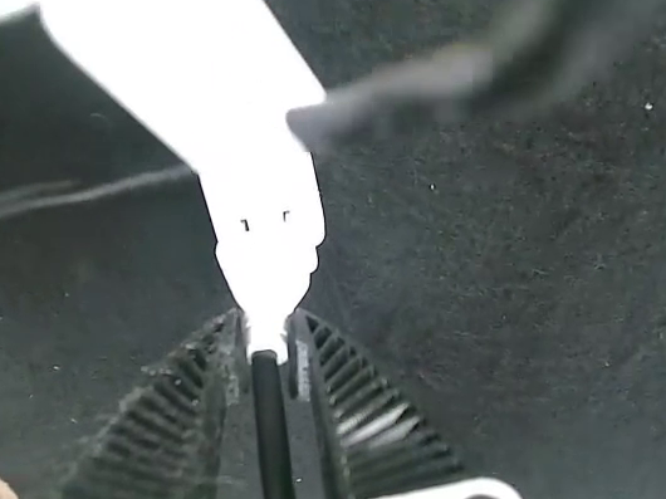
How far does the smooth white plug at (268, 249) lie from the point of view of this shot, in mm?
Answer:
That's 141 millimeters.
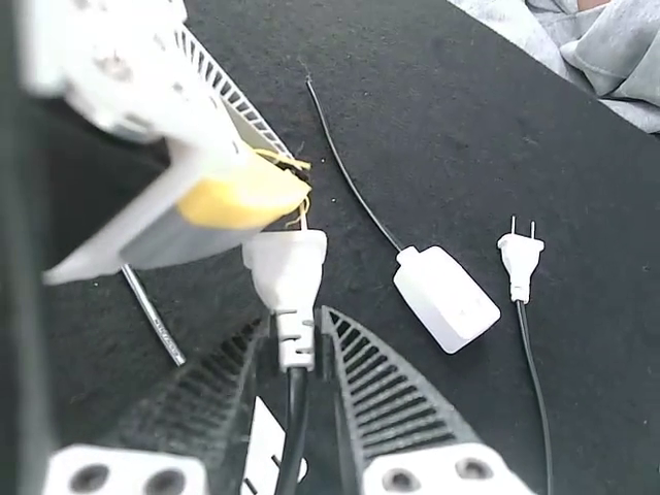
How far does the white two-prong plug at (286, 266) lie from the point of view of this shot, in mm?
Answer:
That's 126 millimeters.
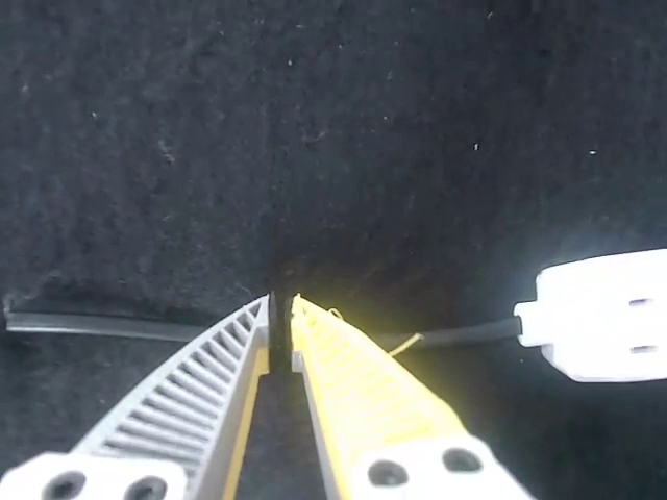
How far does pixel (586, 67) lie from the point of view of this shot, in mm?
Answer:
That's 130 millimeters.
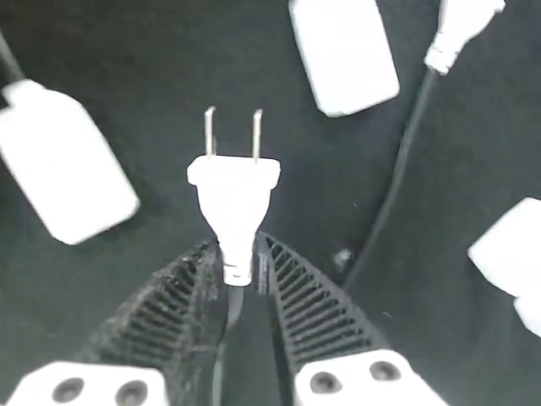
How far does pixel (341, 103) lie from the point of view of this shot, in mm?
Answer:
That's 162 millimeters.
